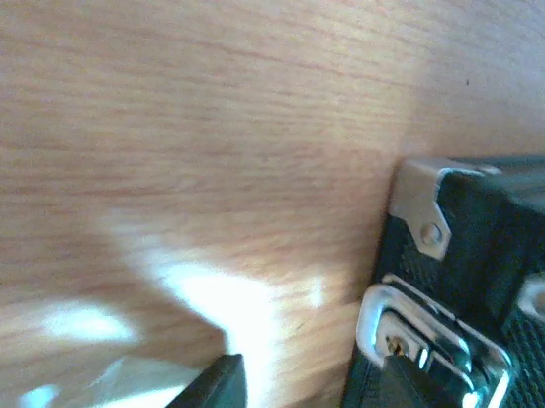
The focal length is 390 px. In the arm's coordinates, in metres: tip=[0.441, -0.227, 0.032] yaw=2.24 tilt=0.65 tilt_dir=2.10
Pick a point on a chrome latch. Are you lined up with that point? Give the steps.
Chrome latch: at (401, 321)
Where the gripper would land, going straight down: (280, 340)
Error right in the image ≈ 0.021 m
Error up in the image ≈ 0.011 m
Image right, in the arm's axes = (cos(yaw), sin(yaw)) = (cos(2.24), sin(2.24)) = (-0.620, 0.784)
Image up, in the arm's axes = (-sin(yaw), cos(yaw)) = (-0.784, -0.620)
Move = error right × image right + error up × image up = 0.021 × (-0.620, 0.784) + 0.011 × (-0.784, -0.620) = (-0.022, 0.010) m
New position = tip + move = (0.441, -0.227) + (-0.022, 0.010) = (0.419, -0.217) m
Distance to move = √((-0.022)² + 0.010²) = 0.024 m
Lined up (within 0.02 m)? 0.024 ≥ 0.02, so no
